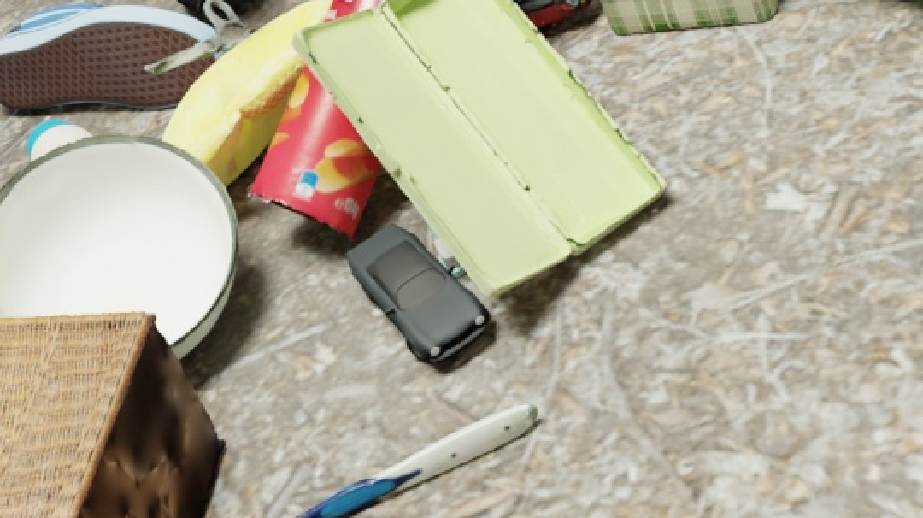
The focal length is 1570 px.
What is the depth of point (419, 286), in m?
0.848
